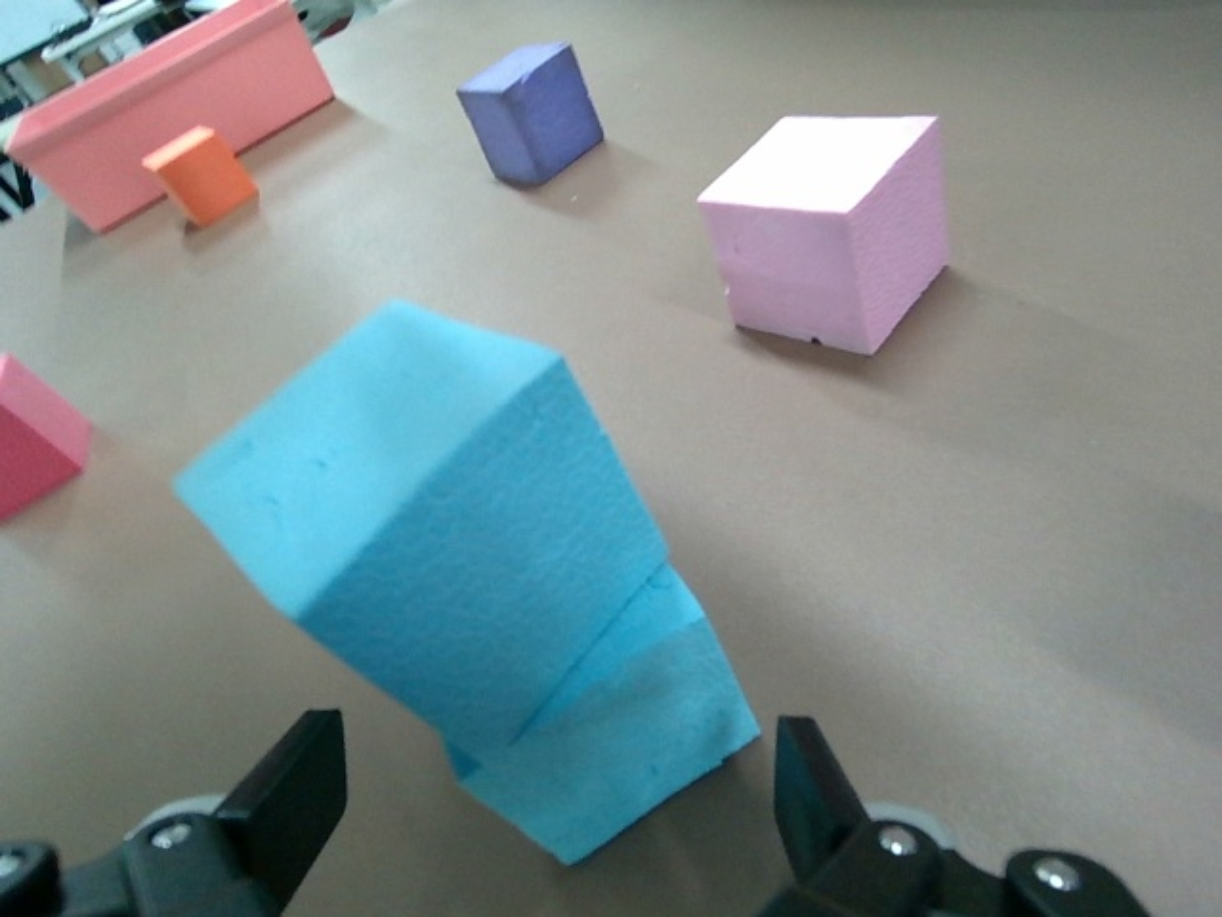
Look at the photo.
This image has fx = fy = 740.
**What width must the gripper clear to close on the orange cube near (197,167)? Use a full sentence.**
Edge to edge, the orange cube near (197,167) spans 7.0 cm.

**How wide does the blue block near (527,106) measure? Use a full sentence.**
Edge to edge, the blue block near (527,106) spans 7.8 cm.

